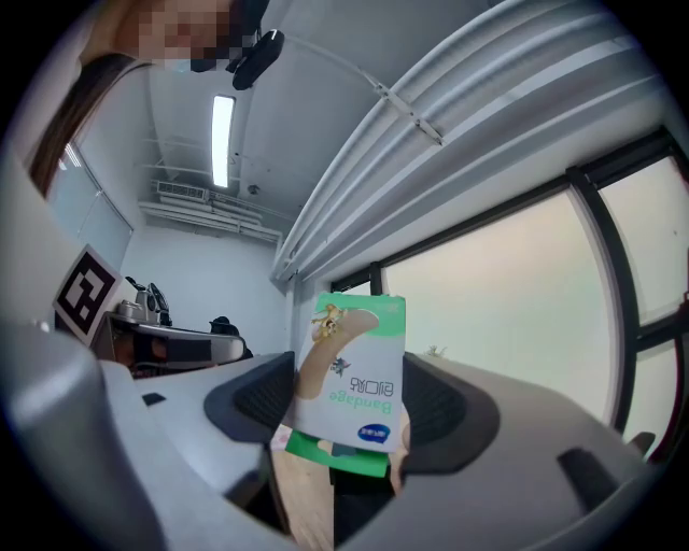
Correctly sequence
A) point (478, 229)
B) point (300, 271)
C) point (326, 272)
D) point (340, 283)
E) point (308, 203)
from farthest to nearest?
point (300, 271) > point (340, 283) > point (326, 272) > point (308, 203) > point (478, 229)

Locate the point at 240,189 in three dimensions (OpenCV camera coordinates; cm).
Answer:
(-184.3, -146.8, 234.7)

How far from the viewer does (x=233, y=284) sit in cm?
248.1

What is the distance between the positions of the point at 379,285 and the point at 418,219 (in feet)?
2.606

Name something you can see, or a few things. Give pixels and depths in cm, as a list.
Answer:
- small package (351, 365): 9.2 cm

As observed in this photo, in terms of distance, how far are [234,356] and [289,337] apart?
8.821 feet

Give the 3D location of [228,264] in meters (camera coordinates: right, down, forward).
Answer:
(-2.096, -0.179, 2.521)

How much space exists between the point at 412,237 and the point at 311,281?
67.32 inches

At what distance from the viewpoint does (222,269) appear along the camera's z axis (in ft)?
7.993

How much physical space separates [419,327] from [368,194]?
1059mm

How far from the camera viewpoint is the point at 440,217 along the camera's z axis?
0.917 metres

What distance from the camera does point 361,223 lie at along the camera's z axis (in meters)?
1.409

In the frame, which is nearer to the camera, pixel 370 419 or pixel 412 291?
pixel 370 419

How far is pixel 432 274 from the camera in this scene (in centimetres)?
115.7

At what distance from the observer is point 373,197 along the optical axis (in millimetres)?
1110

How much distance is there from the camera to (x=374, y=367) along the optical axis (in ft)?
0.292

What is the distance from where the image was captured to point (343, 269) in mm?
1877
